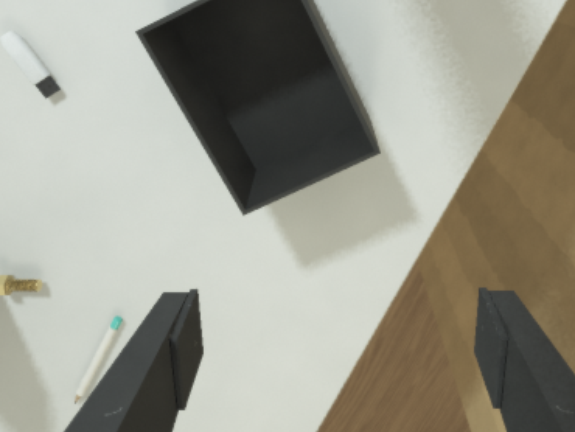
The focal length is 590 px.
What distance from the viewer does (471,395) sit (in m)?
0.976

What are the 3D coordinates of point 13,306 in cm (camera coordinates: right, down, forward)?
(-22.4, 7.2, 52.1)

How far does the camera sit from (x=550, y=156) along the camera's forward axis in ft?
3.249

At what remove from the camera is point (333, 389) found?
54.5 centimetres

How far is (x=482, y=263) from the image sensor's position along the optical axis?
1.095 meters

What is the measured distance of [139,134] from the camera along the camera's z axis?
449 millimetres

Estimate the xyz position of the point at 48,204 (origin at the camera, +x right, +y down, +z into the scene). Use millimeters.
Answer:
(-184, -11, 478)

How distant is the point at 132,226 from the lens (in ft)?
1.585

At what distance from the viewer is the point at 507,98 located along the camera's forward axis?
1.386ft

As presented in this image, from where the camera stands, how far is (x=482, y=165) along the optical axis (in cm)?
124.8
